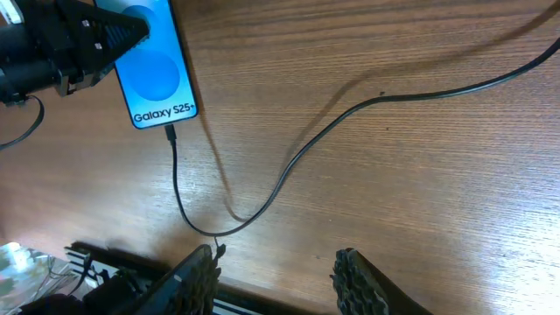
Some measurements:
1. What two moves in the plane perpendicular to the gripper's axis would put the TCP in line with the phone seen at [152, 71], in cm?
To line the gripper up with the phone seen at [152, 71] in its own frame, it should move 14.3 cm left and 2.7 cm up.
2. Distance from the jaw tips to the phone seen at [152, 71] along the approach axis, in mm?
258 mm from the fingertips.
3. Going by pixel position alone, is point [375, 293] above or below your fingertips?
In the photo, point [375, 293] is below the fingertips.
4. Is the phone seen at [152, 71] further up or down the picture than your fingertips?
In the picture, the phone seen at [152, 71] appears further up.
